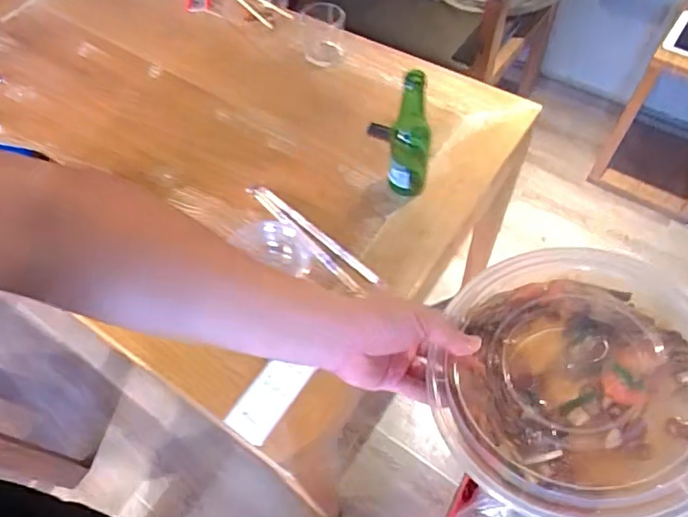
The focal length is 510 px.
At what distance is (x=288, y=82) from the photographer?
890 millimetres

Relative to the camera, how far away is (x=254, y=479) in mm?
1213

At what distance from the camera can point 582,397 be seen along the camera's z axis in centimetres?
43.9

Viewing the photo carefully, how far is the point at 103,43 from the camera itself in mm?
958

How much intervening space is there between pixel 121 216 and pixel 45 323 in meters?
1.27

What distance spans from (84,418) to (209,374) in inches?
35.83

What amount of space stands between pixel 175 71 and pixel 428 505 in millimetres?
1065

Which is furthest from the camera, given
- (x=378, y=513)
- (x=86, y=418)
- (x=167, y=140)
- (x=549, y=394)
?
(x=86, y=418)

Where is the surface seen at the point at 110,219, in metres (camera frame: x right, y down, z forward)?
(-0.161, -0.027, 0.354)

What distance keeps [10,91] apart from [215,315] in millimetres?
778

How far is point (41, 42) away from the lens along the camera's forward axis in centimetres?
98.2

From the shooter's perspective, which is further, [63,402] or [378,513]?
[63,402]

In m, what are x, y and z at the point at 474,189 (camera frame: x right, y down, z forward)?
(0.193, -0.103, 0.763)

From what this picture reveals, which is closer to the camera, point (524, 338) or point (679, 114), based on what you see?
point (524, 338)

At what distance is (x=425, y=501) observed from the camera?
119.0 cm

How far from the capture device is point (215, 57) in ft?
3.04

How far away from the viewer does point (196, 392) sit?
2.101ft

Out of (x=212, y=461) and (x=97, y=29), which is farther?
(x=212, y=461)

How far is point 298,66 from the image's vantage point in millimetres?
904

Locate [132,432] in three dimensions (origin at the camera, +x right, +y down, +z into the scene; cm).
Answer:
(-53.5, 43.9, 129.9)

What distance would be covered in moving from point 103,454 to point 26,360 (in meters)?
0.36

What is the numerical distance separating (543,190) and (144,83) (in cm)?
119.5

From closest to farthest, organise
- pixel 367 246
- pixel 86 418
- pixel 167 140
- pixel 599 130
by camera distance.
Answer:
pixel 367 246 → pixel 167 140 → pixel 86 418 → pixel 599 130
